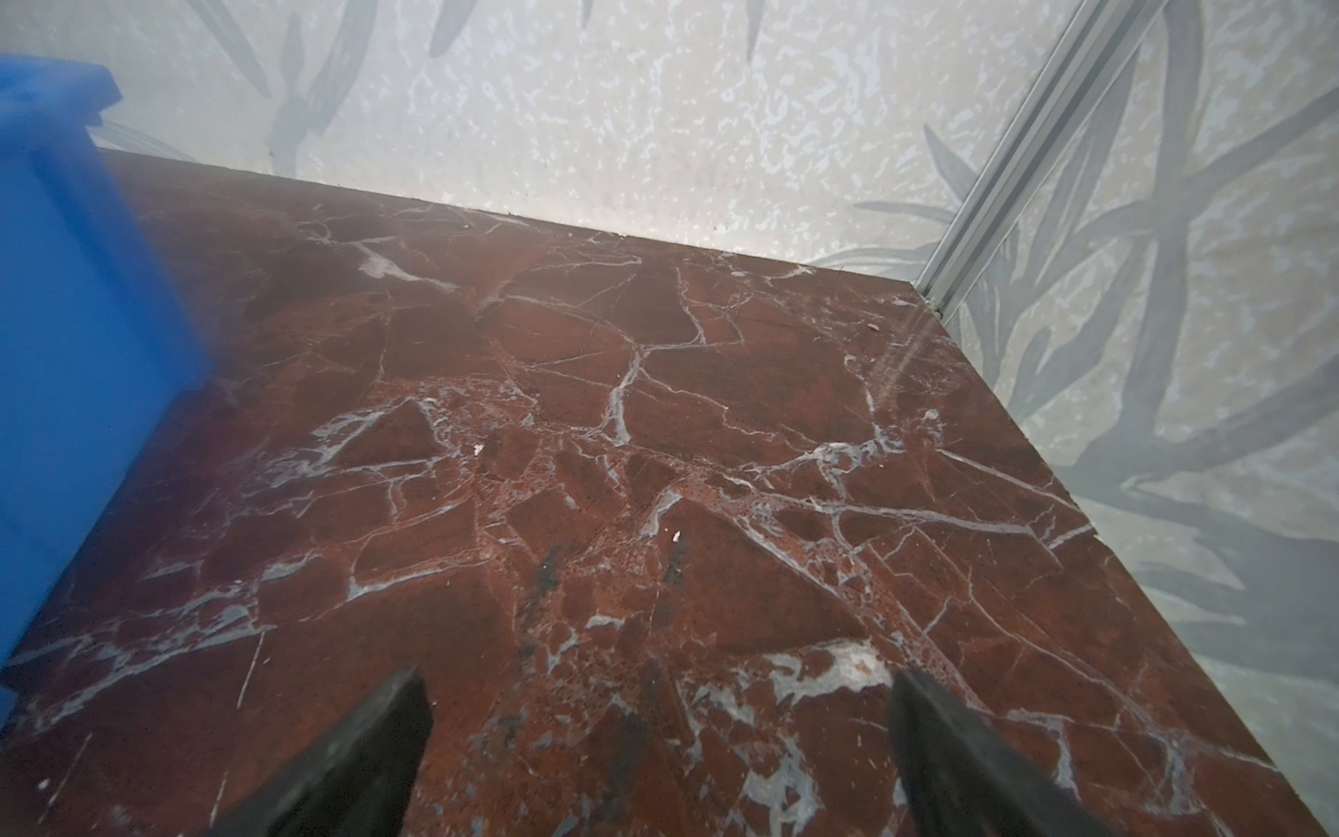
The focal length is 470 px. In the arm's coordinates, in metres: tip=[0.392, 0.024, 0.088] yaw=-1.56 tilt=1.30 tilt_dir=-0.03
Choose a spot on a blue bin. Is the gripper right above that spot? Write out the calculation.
Blue bin: pixel (100, 344)
Where the gripper would land: (611, 789)
Offset right in the picture ~ -0.201 m
Offset up in the picture ~ 0.113 m
Picture right, in the arm's axes = (cos(yaw), sin(yaw)) = (cos(-1.56), sin(-1.56)) = (0.011, -1.000)
Picture up, in the arm's axes = (-sin(yaw), cos(yaw)) = (1.000, 0.011)
Move = offset right * picture right + offset up * picture up = -0.201 * (0.011, -1.000) + 0.113 * (1.000, 0.011) = (0.111, 0.202) m
New position = tip + move = (0.392, 0.024) + (0.111, 0.202) = (0.503, 0.226) m
Length of the move = sqrt(0.111**2 + 0.202**2) = 0.230 m
Lined up (within 0.02 m)? 0.230 >= 0.02, so no
